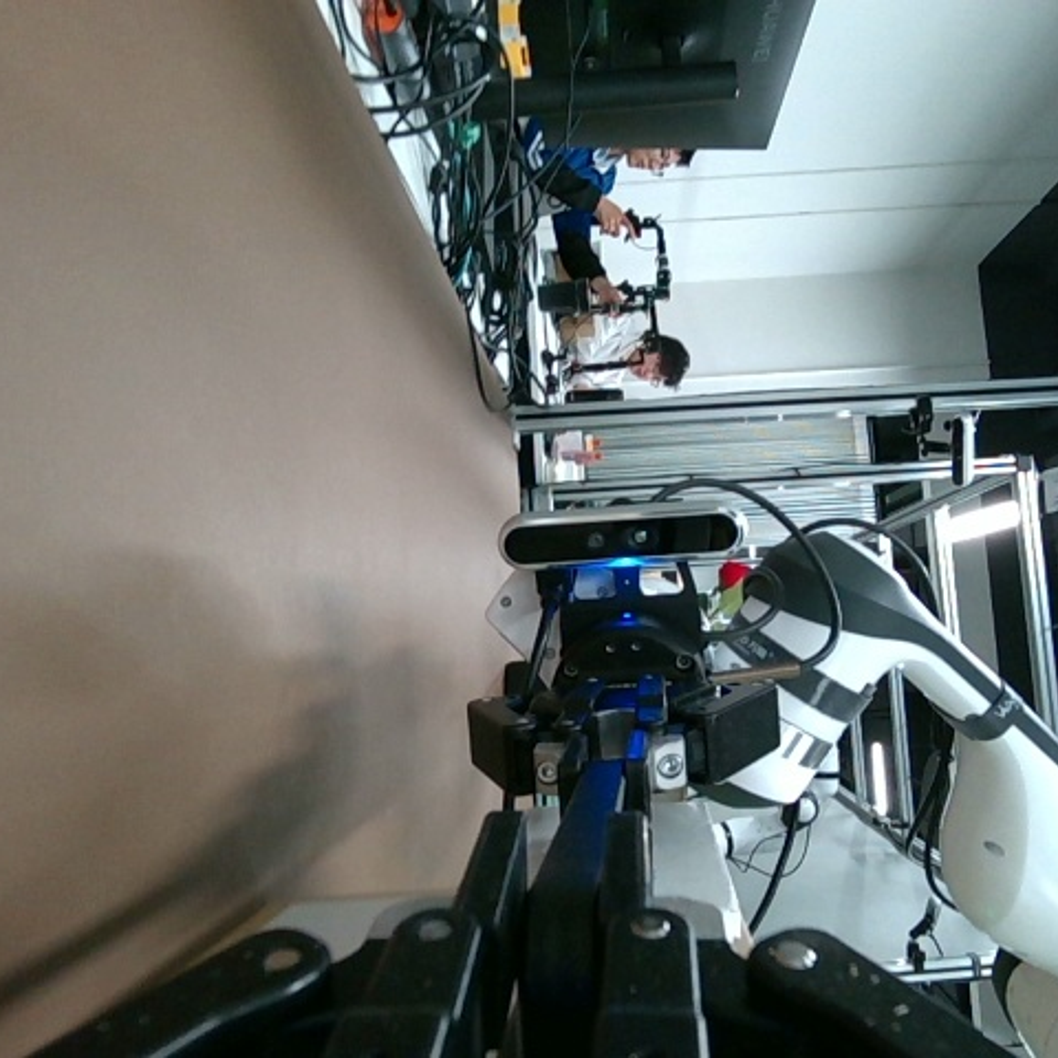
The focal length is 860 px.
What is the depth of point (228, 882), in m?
0.357
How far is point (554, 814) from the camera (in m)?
0.237
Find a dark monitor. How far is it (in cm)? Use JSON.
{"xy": [668, 71], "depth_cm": 92.3}
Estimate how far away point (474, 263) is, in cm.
103.8
